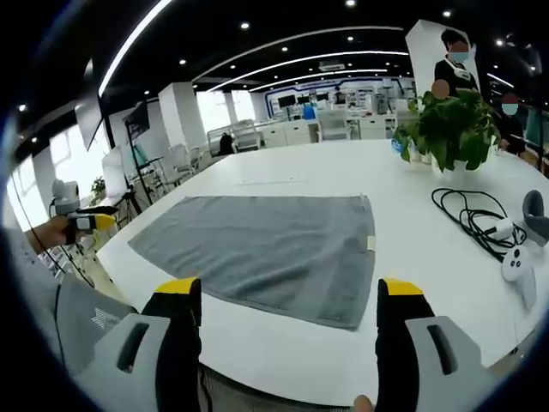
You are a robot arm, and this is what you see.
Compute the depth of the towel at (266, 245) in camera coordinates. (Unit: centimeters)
approx. 35.8 cm
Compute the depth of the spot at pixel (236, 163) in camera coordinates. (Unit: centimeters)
approx. 106.0 cm
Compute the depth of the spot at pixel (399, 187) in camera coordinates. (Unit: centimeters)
approx. 44.9 cm
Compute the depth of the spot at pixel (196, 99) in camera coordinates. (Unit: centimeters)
approx. 403.9 cm
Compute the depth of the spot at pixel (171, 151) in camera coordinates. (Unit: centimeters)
approx. 319.3 cm
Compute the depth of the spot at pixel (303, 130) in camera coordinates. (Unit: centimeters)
approx. 270.9 cm
